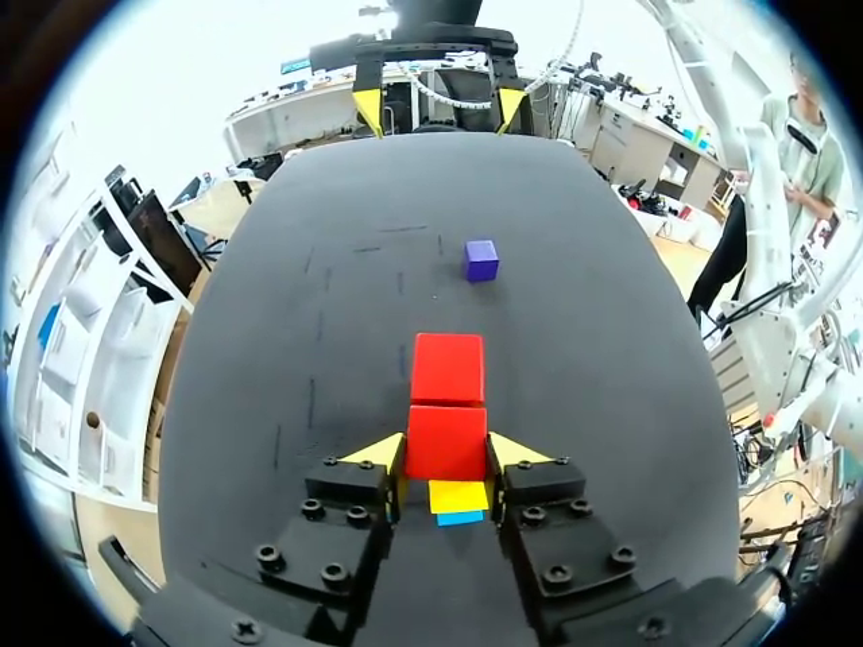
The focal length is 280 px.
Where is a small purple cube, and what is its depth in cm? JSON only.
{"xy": [480, 255], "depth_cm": 27.8}
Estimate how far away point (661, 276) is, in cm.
31.7
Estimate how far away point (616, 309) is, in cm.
28.4
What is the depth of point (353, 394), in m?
0.234
